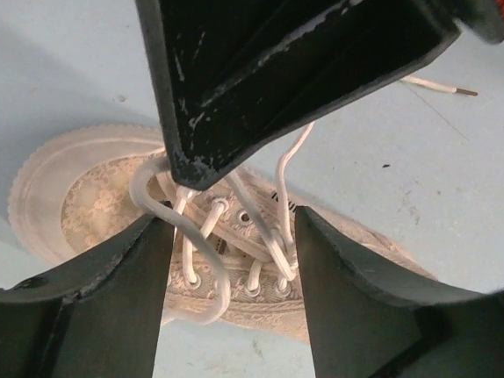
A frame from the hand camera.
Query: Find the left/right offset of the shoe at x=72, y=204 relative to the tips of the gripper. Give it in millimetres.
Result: Left by 81mm.
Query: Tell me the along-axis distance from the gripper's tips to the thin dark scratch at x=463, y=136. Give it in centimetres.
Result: 12.1cm.
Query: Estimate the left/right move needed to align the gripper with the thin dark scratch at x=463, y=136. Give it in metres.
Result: Right by 0.177m.
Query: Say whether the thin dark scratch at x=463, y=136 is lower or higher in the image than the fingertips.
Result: Higher.
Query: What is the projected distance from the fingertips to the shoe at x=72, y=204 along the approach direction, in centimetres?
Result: 2.6cm.
